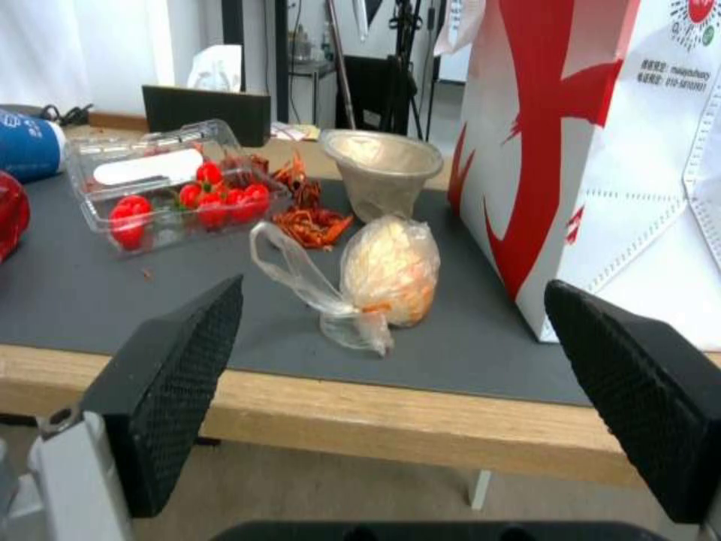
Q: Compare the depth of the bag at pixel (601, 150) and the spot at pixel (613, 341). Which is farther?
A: The bag at pixel (601, 150) is the more distant one.
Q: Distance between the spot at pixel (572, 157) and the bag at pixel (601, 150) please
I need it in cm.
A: My estimate is 1.8 centimeters.
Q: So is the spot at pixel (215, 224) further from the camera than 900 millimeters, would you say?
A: No
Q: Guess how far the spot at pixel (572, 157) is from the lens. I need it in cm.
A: About 26.3 centimeters.
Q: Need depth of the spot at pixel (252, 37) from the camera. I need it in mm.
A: The depth is 1075 millimeters.
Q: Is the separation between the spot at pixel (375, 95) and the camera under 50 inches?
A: No
